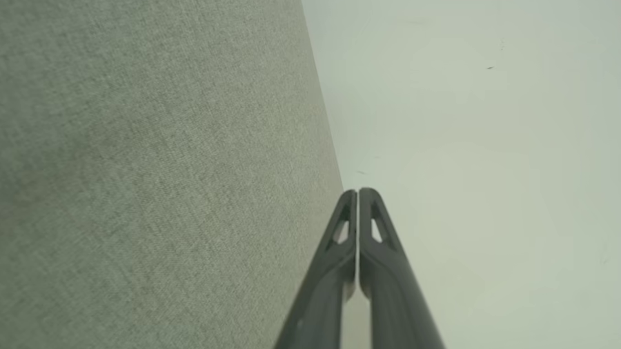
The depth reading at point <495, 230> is 22.3 inches.
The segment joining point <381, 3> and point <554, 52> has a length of 10.9 inches.
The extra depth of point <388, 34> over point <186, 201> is 13.4 inches.
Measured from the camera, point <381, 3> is 21.2 inches away.
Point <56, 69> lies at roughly 6.0 inches from the camera.
